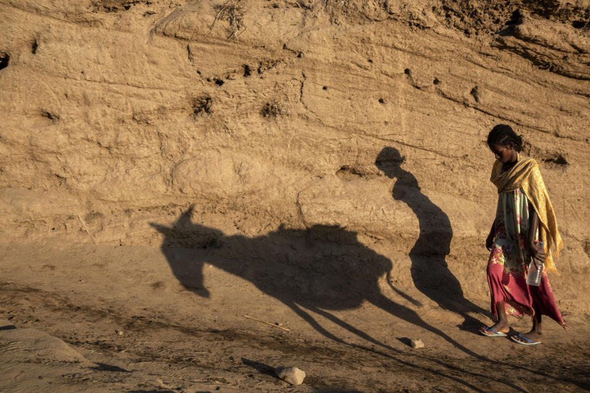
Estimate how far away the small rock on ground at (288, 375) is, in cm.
228.3
